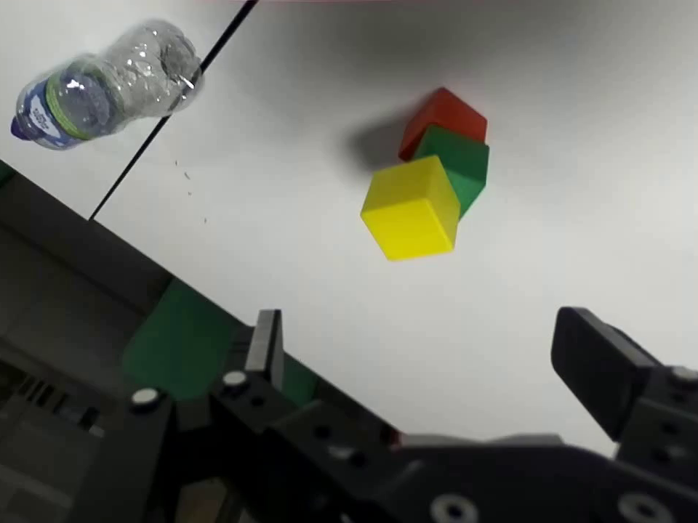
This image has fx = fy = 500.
**Question:** So which is further, the point at (x=352, y=121) or the point at (x=123, y=224)?
(a) the point at (x=352, y=121)
(b) the point at (x=123, y=224)
**Answer:** b

**Question:** Say which is more distant from the camera: the point at (x=549, y=270) or the point at (x=274, y=31).
(a) the point at (x=549, y=270)
(b) the point at (x=274, y=31)
**Answer:** a

**Question:** Which has the larger depth value, the point at (x=616, y=268) or the point at (x=630, y=503)?
(a) the point at (x=630, y=503)
(b) the point at (x=616, y=268)
**Answer:** b

